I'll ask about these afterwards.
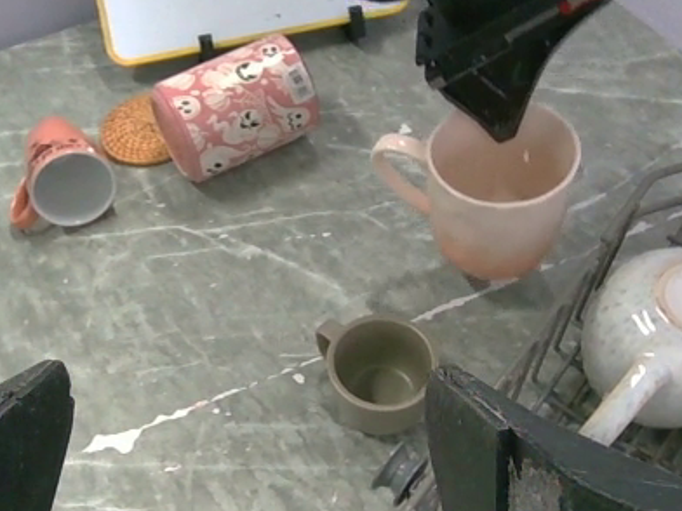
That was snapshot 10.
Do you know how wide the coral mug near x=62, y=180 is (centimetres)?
6.8
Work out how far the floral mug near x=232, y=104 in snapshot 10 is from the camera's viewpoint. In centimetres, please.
53.0
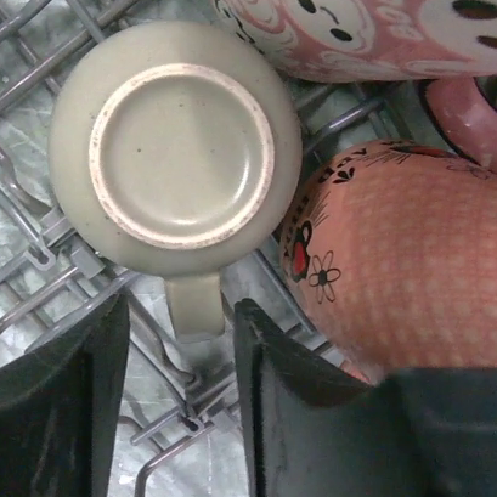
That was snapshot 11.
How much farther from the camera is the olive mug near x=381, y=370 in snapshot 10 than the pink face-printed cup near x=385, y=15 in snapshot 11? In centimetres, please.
38.2
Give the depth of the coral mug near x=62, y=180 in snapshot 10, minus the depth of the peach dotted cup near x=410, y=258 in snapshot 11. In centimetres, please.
43.9
